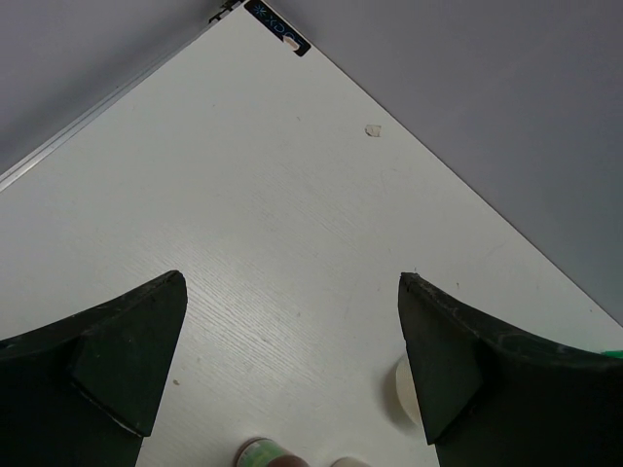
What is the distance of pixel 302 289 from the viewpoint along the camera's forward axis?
46.6 cm

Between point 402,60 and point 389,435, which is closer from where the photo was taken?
point 389,435

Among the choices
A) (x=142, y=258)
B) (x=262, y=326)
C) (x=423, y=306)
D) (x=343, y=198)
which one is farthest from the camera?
(x=343, y=198)

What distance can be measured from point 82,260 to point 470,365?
39.5 cm

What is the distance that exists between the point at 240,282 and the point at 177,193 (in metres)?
0.13

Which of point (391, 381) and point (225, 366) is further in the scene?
point (391, 381)

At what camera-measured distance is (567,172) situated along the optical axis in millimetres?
532

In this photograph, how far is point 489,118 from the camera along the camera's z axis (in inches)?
20.90

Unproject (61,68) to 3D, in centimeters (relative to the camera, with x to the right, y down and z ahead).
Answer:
(-25.4, -17.7, 39.6)

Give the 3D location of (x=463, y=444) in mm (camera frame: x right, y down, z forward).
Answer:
(38, 49, 89)

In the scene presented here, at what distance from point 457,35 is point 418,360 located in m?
0.48

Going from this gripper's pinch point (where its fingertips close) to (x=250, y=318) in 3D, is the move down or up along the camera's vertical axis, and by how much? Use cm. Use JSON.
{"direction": "down", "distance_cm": 7.5}

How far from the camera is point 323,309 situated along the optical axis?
1.540ft

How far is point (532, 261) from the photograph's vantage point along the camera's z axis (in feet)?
2.12

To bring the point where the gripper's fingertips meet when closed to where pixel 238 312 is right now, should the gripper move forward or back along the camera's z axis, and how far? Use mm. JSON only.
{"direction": "forward", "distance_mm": 279}

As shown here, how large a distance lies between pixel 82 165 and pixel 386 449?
47.3 centimetres

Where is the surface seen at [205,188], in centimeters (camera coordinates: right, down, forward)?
(-11.7, -5.8, 45.4)

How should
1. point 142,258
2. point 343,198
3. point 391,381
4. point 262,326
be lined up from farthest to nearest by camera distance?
point 343,198 → point 391,381 → point 262,326 → point 142,258

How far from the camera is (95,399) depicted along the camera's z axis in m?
0.09

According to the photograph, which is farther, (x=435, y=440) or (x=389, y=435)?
(x=389, y=435)

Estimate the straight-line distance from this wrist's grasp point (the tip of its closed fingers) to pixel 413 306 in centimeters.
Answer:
4.7

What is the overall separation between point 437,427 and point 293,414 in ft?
1.14

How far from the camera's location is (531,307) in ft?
2.02

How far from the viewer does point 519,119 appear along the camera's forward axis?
0.51m

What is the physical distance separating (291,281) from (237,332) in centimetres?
8.9

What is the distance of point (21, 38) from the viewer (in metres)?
0.33

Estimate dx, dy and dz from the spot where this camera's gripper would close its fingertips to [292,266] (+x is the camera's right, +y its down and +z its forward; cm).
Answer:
(-0.9, 1.9, 32.0)
